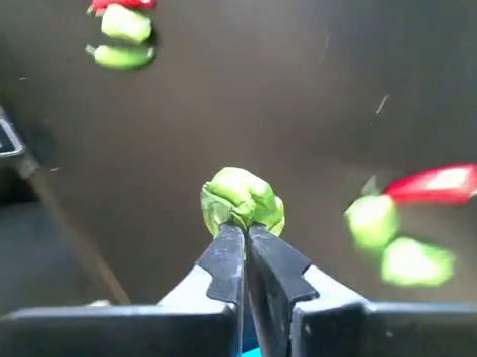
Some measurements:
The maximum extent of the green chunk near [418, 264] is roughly two inches.
